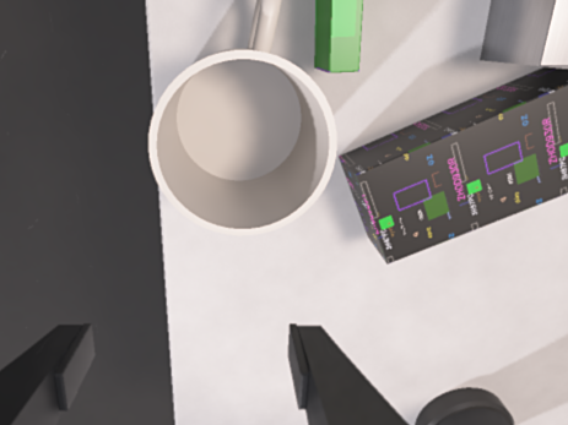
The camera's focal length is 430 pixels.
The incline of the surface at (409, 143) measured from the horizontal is 89 degrees.
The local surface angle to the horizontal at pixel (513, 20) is 90 degrees.
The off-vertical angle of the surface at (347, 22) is 90 degrees.
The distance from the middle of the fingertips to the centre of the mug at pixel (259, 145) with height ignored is 1.0 in.
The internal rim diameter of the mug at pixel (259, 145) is 3.5 in.
